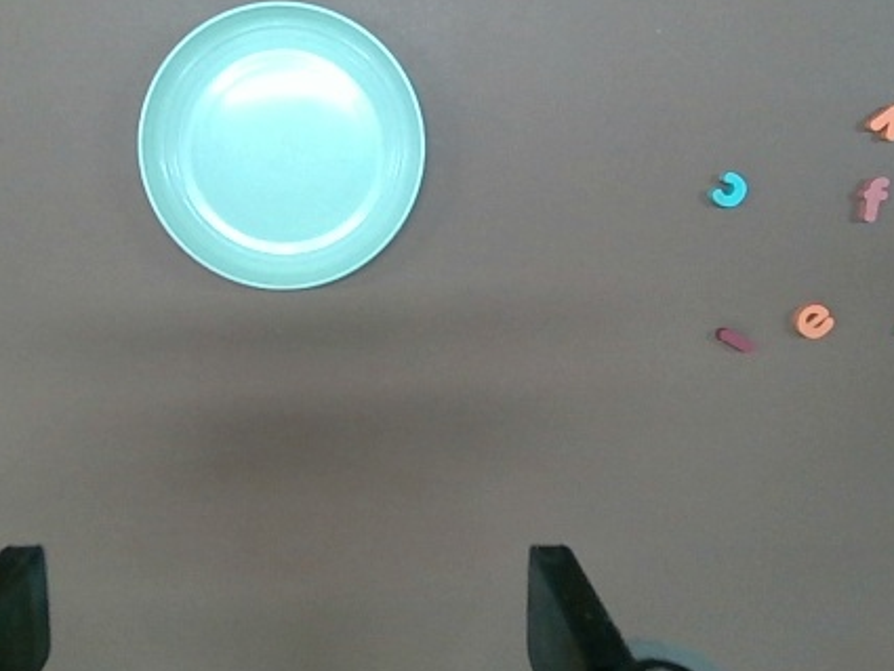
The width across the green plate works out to twenty centimetres.
